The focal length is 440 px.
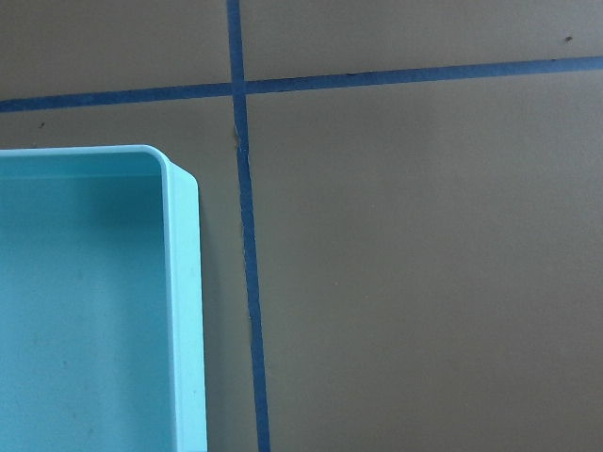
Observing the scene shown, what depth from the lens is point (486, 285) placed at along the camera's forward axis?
0.35 m

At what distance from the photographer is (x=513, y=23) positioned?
34.2cm

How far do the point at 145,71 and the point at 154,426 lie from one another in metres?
0.29

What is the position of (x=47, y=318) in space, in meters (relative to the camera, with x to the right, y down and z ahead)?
(-0.209, 0.077, 0.356)

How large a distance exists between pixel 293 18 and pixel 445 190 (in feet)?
0.60

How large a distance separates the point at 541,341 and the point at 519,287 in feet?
0.16

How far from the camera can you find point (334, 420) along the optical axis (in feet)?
1.18

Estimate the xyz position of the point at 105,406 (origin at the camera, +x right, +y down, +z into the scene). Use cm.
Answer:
(-16.3, 15.0, 35.9)

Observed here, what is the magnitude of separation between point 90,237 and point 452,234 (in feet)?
0.96

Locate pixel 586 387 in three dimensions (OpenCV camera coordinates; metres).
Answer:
(0.233, 0.134, 0.356)

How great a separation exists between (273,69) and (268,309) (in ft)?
0.64

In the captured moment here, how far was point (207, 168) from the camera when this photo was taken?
1.154 feet

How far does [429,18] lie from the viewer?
34.3 cm

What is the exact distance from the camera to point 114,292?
354mm

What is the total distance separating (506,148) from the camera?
347mm

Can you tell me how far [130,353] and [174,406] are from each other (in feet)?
0.39

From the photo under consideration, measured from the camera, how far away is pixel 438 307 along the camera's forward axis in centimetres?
35.5

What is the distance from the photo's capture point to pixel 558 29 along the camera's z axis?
0.34 m
